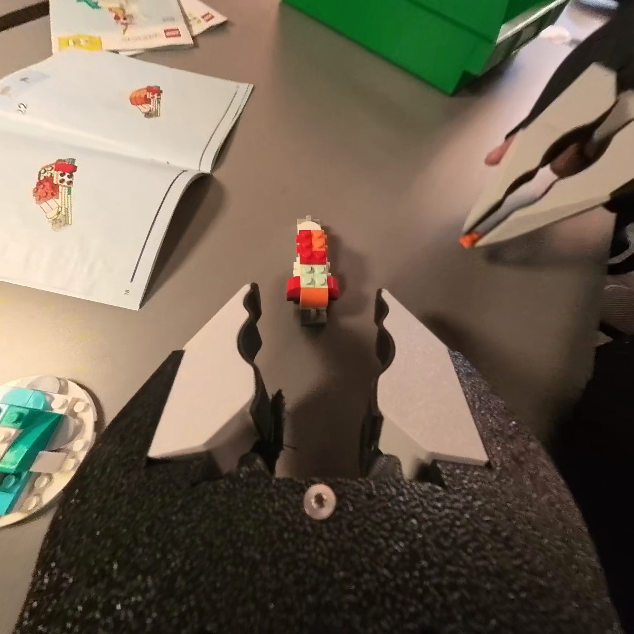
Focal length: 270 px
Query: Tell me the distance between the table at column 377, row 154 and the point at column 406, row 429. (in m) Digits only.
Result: 0.246
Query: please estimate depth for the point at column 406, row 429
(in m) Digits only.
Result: 0.067
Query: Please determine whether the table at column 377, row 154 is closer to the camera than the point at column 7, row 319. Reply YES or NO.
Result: NO.
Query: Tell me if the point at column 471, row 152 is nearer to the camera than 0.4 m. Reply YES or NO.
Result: YES.
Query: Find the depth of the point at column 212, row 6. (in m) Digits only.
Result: 0.317
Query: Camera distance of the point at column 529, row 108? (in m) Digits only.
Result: 0.293
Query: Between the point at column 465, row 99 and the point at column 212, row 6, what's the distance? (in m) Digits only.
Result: 0.317
